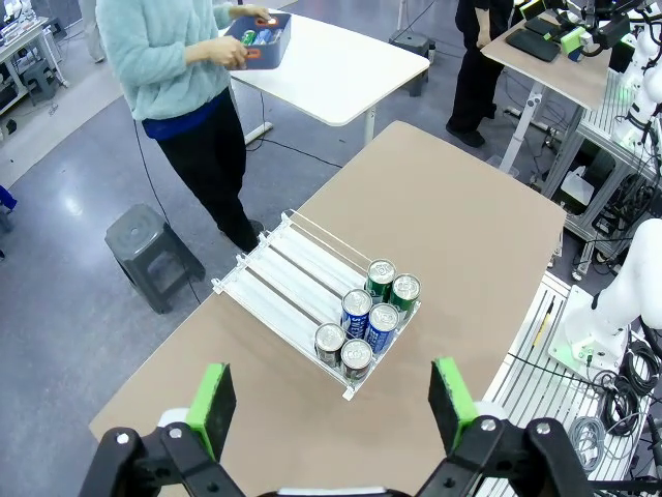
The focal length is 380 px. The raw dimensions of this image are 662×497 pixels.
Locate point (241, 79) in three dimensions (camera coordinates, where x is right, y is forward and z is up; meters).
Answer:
(-0.344, 1.277, 0.648)

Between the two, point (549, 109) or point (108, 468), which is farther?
point (549, 109)

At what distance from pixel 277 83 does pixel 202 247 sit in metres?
1.042

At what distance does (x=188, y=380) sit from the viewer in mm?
693

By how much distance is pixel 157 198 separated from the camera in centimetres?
213.0

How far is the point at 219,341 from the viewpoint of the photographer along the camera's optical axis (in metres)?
0.741

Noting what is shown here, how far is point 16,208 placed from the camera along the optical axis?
2.129 meters

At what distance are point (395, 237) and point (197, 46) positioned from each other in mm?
762

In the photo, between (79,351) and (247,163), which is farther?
(247,163)

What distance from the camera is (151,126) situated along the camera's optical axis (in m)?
1.061

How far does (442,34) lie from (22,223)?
4.206 metres

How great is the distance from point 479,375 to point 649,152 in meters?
1.470

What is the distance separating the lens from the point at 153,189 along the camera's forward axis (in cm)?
216.4

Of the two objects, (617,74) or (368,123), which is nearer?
(368,123)

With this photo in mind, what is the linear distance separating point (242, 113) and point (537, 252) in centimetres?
229.4

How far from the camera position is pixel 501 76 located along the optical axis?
2961 mm

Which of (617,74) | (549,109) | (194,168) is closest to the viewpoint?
(194,168)

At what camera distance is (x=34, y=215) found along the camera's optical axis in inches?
82.03

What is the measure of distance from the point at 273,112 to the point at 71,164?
1.647m

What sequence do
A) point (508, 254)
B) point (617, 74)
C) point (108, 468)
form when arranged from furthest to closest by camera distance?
point (617, 74) → point (508, 254) → point (108, 468)

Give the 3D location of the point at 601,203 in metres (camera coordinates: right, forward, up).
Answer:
(1.431, 1.616, 0.256)

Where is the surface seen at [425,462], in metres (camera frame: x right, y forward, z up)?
(0.174, 0.609, -0.395)

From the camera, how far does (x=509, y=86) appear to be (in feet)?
9.410
